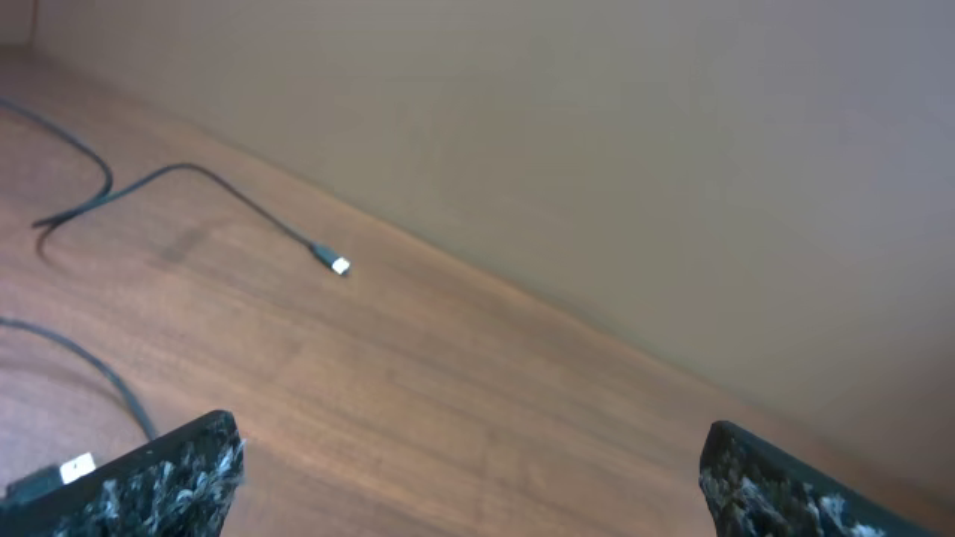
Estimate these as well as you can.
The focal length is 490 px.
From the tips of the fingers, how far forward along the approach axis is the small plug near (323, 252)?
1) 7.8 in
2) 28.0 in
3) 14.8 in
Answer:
3
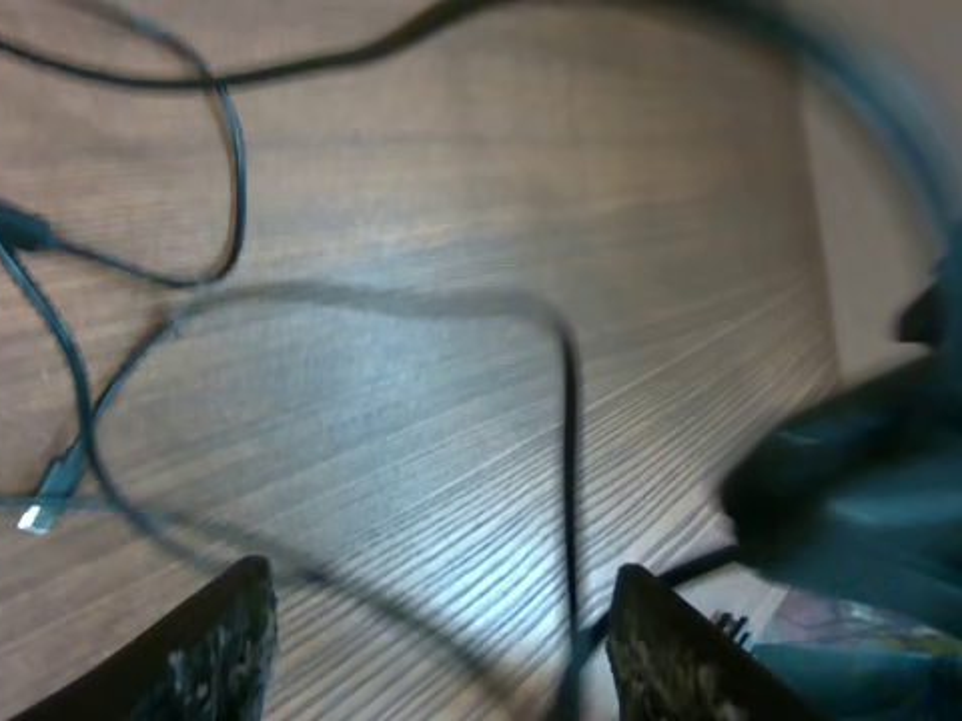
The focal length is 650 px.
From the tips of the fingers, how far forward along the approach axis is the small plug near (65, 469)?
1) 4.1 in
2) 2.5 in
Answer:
1
